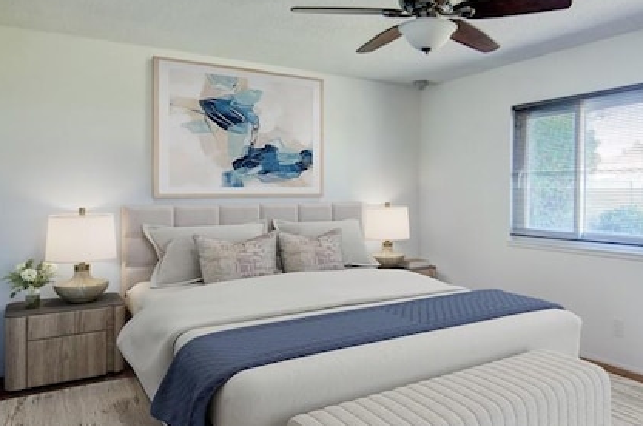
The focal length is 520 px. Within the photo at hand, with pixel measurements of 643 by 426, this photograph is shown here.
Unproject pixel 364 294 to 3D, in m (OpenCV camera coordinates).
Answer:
(0.28, 0.50, 3.17)

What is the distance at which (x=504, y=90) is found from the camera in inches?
175

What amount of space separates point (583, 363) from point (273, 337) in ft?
4.68

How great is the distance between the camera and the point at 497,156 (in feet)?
14.8

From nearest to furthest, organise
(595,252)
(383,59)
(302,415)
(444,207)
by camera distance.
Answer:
(302,415) < (595,252) < (383,59) < (444,207)

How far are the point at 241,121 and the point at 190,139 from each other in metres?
0.46

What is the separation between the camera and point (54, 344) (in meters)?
3.53

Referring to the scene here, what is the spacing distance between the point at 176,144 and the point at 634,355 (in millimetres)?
3804

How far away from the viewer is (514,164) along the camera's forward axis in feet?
14.6

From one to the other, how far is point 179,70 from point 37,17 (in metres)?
0.98

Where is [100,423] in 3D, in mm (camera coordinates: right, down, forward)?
(-1200, 1164, 2951)

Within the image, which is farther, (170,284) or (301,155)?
(301,155)

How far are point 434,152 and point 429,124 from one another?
0.31 m

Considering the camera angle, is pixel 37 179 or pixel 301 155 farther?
pixel 301 155

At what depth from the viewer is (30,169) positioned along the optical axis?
387 centimetres

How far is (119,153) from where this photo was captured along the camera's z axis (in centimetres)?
413

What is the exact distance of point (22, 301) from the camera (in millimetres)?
3827

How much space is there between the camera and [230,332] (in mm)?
2404

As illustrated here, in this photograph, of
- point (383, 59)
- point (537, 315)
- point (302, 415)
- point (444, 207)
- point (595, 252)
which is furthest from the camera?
point (444, 207)

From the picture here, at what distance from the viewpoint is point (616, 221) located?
3681 mm

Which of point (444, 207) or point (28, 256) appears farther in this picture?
point (444, 207)

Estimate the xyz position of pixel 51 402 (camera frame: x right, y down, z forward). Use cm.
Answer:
(-162, 115, 330)

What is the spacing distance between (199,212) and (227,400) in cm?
251
